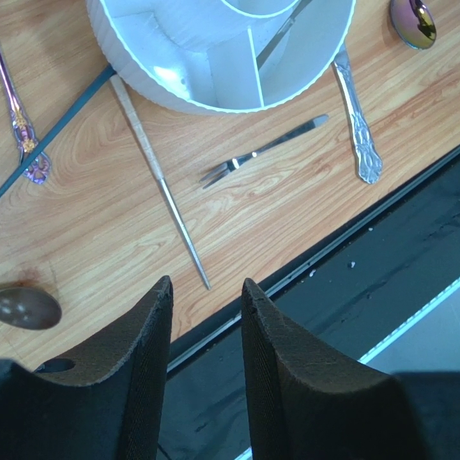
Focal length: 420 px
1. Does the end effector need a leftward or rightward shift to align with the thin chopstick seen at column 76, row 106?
left
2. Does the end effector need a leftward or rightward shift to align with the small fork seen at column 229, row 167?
right
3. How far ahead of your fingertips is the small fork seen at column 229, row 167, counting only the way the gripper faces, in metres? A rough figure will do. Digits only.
0.17
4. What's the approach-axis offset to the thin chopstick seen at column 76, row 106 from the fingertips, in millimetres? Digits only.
168
